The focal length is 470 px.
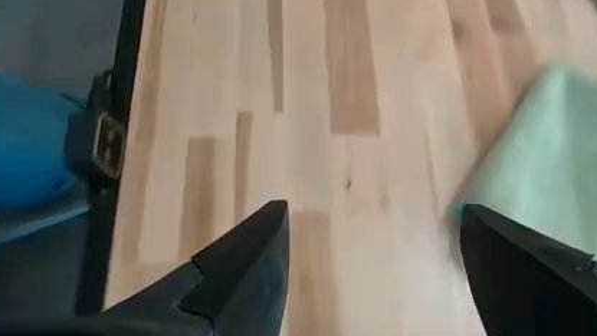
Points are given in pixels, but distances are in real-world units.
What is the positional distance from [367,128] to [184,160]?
0.168 meters

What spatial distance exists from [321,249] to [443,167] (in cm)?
13.5

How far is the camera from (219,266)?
7.4cm

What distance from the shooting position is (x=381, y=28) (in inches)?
18.76

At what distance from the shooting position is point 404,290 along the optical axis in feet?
1.245

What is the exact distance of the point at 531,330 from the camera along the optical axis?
76mm

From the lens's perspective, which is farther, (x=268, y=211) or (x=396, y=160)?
(x=396, y=160)

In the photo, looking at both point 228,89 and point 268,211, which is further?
point 228,89

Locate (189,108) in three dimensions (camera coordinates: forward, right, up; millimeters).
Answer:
(443, -101, 56)

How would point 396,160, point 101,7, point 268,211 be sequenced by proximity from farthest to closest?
point 101,7
point 396,160
point 268,211

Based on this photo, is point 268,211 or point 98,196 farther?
point 98,196

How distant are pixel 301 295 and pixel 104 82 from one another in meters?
0.255

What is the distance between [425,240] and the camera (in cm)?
39.4

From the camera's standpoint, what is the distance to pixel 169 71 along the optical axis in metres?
0.458

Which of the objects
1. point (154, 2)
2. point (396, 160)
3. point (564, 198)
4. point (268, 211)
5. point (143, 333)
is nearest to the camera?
point (143, 333)

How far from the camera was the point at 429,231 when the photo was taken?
39.7 cm

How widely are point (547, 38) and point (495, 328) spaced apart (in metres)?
0.476

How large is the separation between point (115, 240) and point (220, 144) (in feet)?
0.387

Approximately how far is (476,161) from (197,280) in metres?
0.394

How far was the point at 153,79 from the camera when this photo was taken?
0.455 metres

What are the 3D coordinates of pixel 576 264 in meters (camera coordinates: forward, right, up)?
(0.071, 0.044, -0.015)

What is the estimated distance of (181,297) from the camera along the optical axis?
65mm

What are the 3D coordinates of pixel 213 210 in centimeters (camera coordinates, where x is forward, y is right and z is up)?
(40.7, -7.1, -3.6)
